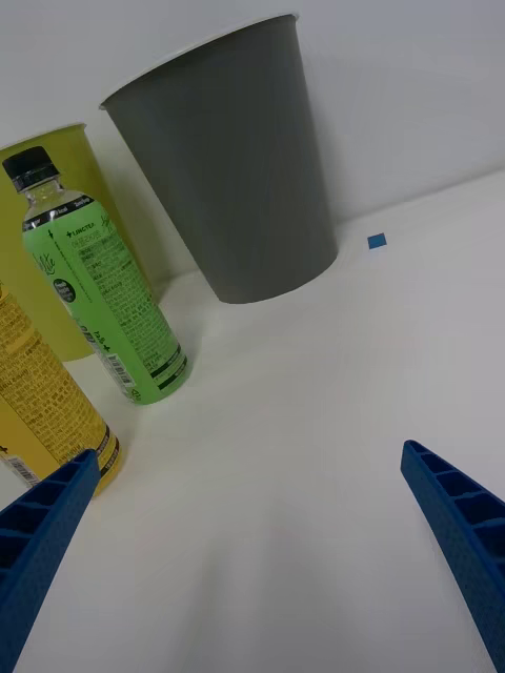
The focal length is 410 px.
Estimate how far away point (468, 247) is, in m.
0.371
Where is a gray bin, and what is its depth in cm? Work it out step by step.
Location: (238, 168)
Edges: (192, 48), (308, 279)
Size in pixels = √((308 - 192)² + (279 - 48)²) = 258 px
Physical size ≈ 22.8 cm
Distance from the camera = focal length × physical size / size in pixels = 410 × 22.8 / 258 = 36.2 cm
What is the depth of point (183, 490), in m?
0.252
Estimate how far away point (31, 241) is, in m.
0.283
